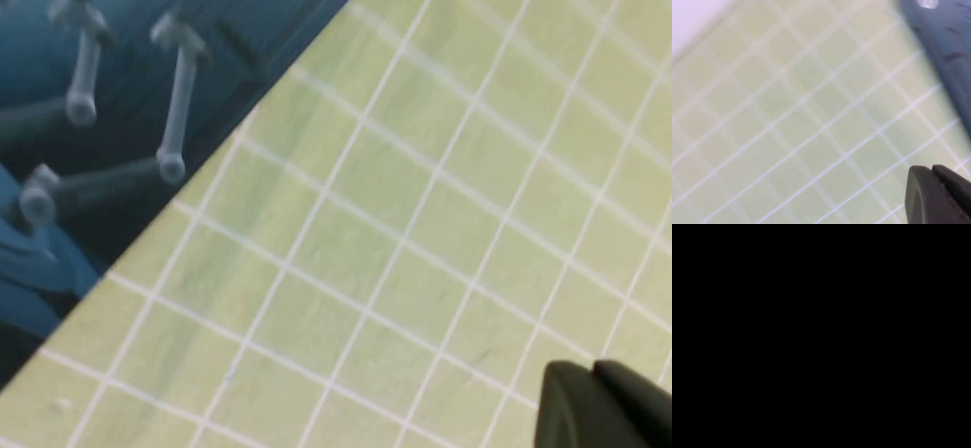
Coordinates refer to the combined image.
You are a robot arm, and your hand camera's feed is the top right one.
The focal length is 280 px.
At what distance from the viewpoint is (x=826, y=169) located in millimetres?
360

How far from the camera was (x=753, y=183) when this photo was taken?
1.221 ft

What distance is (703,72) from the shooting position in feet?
1.255

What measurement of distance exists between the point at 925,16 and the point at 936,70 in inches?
2.67

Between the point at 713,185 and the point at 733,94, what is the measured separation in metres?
0.126

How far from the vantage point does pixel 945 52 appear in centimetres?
34.4

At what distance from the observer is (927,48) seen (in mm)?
347

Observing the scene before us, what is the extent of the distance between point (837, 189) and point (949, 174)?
26.8 cm

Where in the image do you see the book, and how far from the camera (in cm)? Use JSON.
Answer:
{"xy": [945, 42], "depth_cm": 34.5}

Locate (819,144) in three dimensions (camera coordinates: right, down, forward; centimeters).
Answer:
(0.0, 3.6, 36.2)

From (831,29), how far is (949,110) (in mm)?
176

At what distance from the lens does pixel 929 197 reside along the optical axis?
0.279ft

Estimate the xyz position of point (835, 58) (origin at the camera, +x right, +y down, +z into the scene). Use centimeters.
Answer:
(2.1, -7.4, 36.2)

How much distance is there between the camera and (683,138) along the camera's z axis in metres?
0.386

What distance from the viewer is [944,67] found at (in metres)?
0.344
